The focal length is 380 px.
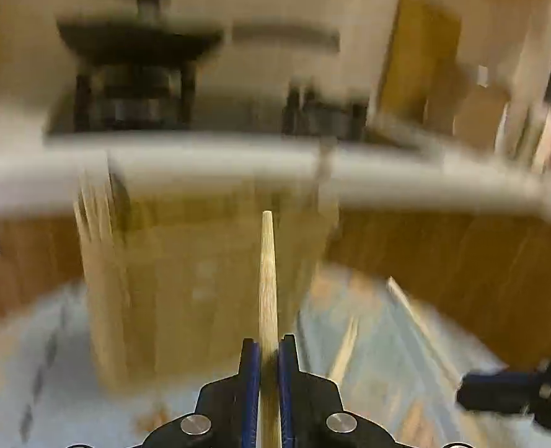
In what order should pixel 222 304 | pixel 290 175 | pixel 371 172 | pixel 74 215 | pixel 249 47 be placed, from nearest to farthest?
pixel 222 304
pixel 74 215
pixel 290 175
pixel 371 172
pixel 249 47

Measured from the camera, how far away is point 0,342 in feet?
0.853

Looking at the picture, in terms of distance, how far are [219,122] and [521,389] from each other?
0.553 m

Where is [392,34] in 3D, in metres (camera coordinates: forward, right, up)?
(1.106, 0.381, 0.632)

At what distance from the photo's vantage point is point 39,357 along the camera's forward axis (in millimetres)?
262

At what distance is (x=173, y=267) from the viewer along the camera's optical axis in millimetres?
223

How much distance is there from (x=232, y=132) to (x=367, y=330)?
340 mm

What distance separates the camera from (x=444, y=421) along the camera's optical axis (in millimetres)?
297

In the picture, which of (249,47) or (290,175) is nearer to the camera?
(290,175)

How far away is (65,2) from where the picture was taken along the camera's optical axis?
2.281 ft

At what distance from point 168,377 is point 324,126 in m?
0.587

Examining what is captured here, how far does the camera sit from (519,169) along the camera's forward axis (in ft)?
3.400

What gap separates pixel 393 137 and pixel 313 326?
0.596m

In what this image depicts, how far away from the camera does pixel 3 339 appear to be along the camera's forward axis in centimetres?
26.4

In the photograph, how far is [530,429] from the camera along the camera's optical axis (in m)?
0.292

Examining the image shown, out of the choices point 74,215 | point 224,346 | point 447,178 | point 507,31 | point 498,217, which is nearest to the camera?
point 224,346

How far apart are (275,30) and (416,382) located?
20.79 inches

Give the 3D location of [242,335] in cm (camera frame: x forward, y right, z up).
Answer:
(29.6, -2.7, -8.9)

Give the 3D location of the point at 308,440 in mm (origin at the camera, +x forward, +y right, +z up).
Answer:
(68, 7, -44)

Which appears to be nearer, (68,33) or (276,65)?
(68,33)

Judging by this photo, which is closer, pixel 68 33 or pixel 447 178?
pixel 68 33

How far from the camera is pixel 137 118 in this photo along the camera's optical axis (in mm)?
544

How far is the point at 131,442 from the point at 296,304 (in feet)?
0.593
